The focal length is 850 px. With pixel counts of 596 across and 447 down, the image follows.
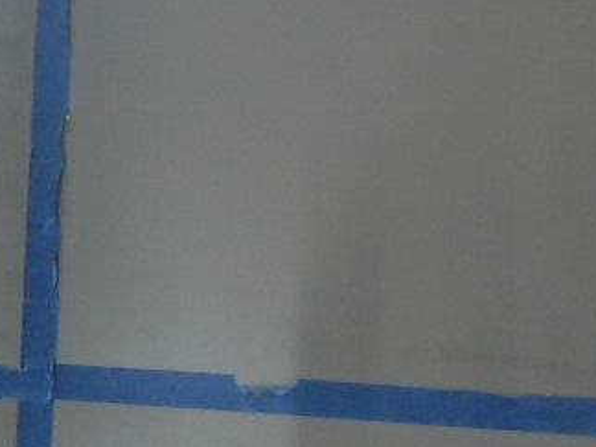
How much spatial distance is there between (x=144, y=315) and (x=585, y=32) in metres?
0.14

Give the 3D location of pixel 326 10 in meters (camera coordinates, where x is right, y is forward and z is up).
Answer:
(0.007, 0.230, 0.055)

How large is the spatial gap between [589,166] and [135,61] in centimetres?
12.1

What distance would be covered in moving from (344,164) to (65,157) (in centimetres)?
7.5

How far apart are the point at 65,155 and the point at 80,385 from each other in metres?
0.06

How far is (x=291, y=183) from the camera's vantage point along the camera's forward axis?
226 mm

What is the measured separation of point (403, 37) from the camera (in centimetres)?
22.9

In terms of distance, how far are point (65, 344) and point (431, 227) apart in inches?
4.00

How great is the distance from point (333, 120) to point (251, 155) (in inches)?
0.92

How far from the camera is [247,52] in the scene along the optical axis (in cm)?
23.0

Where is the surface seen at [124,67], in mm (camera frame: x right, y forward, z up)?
(-46, 230, 41)

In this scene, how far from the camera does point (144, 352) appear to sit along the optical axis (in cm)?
22.4

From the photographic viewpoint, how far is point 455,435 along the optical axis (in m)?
0.22

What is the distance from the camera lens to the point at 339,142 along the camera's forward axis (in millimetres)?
227

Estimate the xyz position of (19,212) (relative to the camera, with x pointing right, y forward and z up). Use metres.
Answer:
(-0.075, 0.227, 0.003)

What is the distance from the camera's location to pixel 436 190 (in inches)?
8.87

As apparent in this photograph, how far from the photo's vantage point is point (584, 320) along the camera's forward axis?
0.22 meters

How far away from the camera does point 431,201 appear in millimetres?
225
